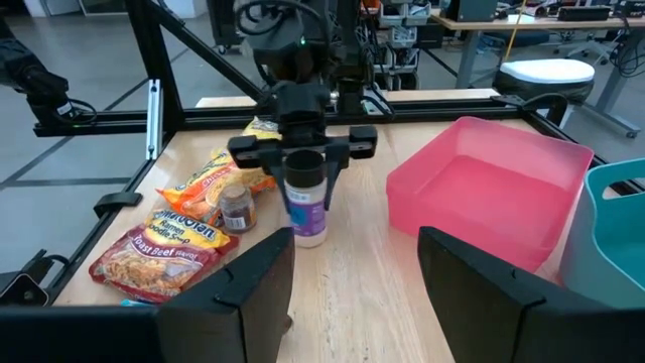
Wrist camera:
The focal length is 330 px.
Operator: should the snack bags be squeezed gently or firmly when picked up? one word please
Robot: gently
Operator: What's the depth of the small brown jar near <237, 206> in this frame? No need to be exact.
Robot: Roughly 0.39 m.
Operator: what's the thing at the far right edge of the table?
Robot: it's a teal plastic bin.
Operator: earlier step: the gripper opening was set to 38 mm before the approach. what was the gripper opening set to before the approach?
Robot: it was set to 38 mm.
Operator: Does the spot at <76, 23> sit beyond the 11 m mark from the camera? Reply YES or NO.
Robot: NO.
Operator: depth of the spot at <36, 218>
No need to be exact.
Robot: Roughly 1.66 m.
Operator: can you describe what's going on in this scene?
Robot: a robot workspace is set up on a light wooden table, with black gripper parts in view. there are colorful snack bags and a couple of small containers on the left and middle, and a pink bin and a teal bin on the right. behind the table there's a grey floor with desks and some equipment.
